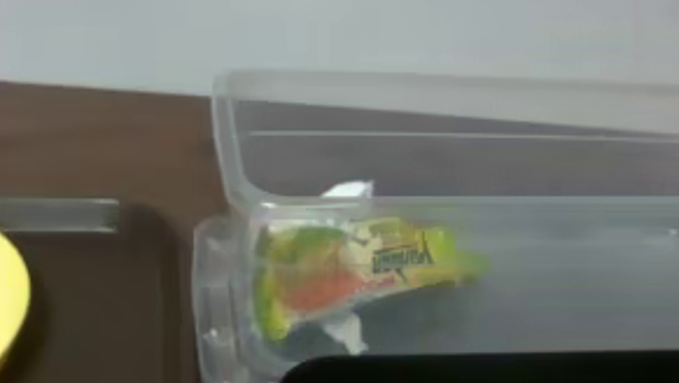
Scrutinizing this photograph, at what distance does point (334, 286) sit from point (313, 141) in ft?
0.288

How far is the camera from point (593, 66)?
2.062 ft

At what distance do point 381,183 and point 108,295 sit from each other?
0.518ft

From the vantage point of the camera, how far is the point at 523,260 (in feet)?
1.132

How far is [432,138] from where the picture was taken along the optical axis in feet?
1.407

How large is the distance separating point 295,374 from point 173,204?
203 millimetres

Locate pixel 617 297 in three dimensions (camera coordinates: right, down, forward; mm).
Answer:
(137, 52, 364)

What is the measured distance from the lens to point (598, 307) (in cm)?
36.4

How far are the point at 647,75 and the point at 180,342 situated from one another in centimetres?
47.1

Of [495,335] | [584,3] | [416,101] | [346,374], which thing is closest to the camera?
[346,374]

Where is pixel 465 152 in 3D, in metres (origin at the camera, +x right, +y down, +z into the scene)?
(0.074, -0.022, 0.441)

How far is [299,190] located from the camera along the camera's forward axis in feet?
1.349

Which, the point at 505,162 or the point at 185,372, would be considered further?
the point at 505,162

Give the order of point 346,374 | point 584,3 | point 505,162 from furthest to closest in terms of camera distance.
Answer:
point 584,3 → point 505,162 → point 346,374

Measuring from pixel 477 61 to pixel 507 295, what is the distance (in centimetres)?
30.8

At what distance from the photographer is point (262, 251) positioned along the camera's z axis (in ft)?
1.102

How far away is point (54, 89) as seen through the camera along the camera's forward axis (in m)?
0.590

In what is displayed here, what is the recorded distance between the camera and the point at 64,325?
356 millimetres

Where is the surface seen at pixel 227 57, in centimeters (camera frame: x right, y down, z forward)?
(-8.6, -10.4, 59.8)

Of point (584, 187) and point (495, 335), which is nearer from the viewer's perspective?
point (495, 335)

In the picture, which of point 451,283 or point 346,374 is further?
point 451,283

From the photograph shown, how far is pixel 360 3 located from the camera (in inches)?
23.06
